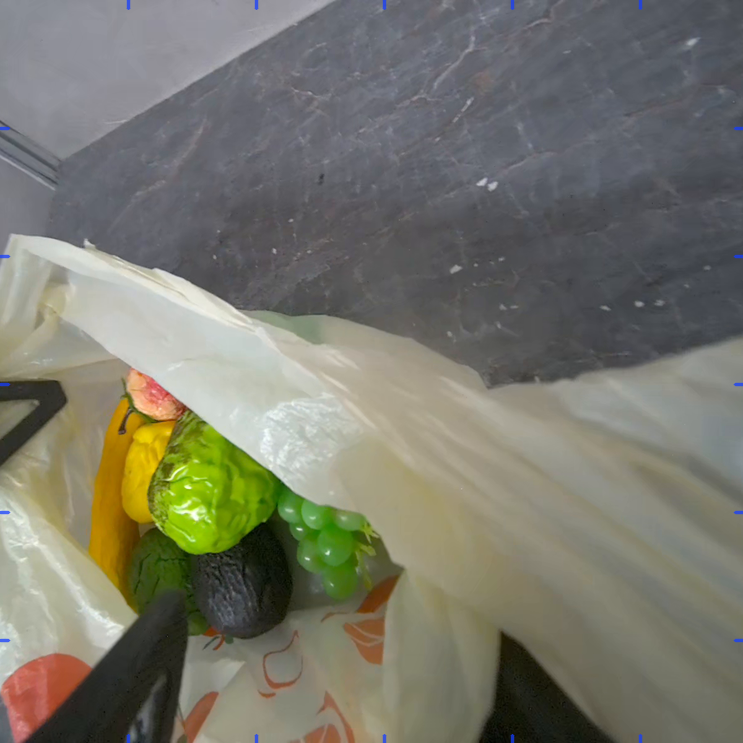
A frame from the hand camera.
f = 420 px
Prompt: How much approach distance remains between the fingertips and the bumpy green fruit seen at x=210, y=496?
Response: The along-axis distance from the fingertips to the bumpy green fruit seen at x=210, y=496 works out to 9.8 cm.

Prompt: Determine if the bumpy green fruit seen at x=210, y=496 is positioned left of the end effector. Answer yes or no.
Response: Yes

